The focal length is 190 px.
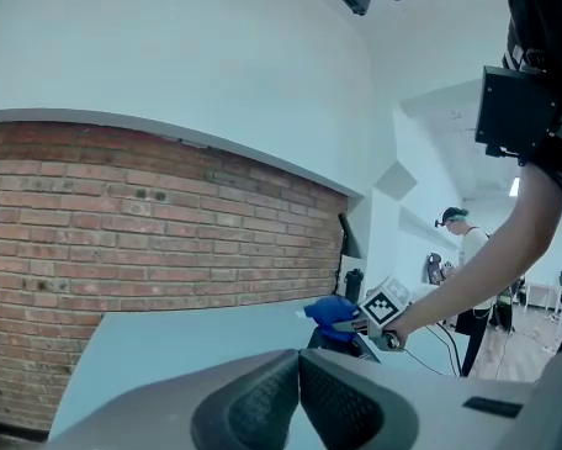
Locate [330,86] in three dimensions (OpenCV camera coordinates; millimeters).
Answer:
(276, -836, 988)

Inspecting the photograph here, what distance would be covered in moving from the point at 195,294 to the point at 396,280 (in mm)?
714

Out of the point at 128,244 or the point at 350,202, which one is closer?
the point at 128,244

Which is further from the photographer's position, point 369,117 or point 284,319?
point 369,117

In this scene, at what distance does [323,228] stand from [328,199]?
0.614 ft

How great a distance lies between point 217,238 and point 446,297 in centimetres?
77.1

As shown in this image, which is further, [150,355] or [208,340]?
[208,340]

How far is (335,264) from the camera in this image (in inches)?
44.96

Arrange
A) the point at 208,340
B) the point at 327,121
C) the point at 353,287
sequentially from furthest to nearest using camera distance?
1. the point at 327,121
2. the point at 353,287
3. the point at 208,340

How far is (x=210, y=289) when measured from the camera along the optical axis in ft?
2.390

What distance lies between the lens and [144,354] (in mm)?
356

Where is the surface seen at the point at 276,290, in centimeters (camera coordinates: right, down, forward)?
(-2.5, 32.7, 89.7)

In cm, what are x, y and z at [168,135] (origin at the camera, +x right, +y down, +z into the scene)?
(-41.5, -34.1, 62.5)

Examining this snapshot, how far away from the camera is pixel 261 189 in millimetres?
882

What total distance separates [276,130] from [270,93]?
186 millimetres

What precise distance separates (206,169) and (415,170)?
1294mm

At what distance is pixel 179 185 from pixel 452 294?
0.882m

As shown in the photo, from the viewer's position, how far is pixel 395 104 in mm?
1070

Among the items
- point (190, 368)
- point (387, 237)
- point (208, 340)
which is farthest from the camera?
point (387, 237)

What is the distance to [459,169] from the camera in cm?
288.0

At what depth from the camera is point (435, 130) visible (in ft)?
7.668

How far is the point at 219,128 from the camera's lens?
25.68 inches

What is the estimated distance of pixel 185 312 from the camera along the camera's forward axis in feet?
2.117
